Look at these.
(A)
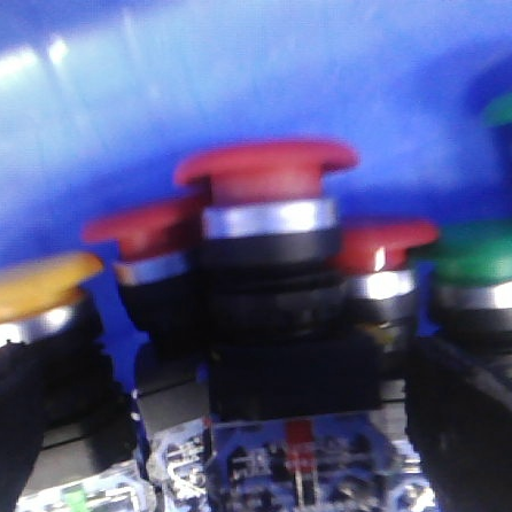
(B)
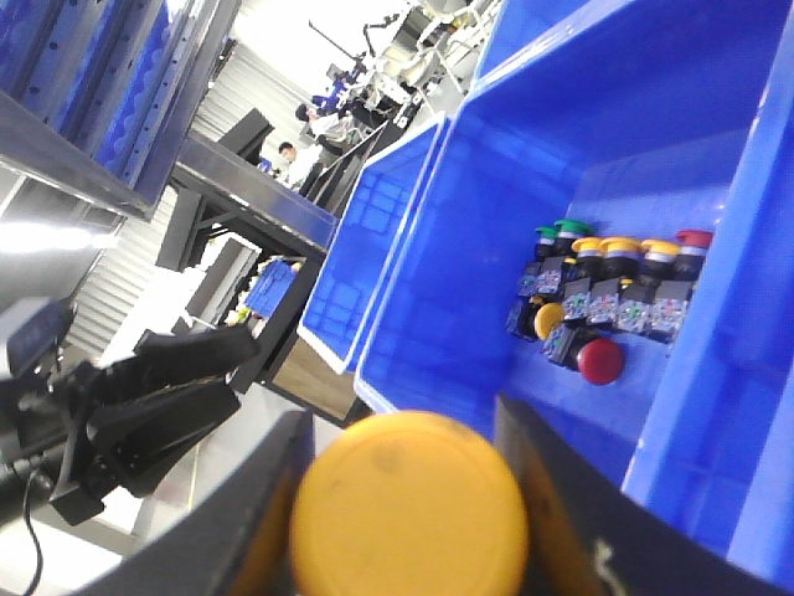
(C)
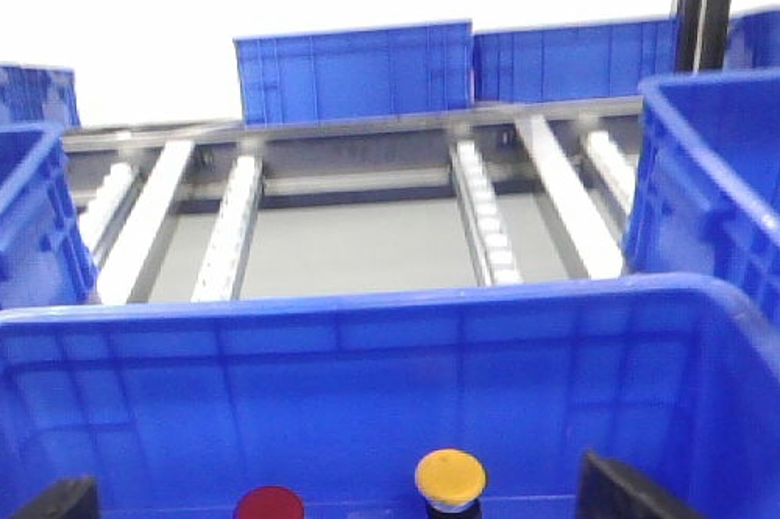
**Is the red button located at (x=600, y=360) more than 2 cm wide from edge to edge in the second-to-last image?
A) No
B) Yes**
B

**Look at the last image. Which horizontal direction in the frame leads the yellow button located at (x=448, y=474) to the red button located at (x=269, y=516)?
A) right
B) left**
B

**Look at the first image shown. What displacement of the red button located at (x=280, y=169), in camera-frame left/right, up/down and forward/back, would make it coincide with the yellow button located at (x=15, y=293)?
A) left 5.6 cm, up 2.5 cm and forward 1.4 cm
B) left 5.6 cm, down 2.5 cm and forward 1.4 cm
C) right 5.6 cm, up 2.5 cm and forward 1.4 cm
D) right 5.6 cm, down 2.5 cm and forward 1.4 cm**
B

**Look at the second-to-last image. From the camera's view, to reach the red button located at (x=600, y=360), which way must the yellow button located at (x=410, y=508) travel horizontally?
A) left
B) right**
B

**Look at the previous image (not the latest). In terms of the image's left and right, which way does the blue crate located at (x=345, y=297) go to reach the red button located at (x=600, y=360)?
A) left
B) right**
B

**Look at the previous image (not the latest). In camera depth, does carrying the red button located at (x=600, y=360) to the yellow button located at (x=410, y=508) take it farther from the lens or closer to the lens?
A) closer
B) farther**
A

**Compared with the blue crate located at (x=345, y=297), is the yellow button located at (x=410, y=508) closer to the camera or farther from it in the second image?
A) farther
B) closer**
B

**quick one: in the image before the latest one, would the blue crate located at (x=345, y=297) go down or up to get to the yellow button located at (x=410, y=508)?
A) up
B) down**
B

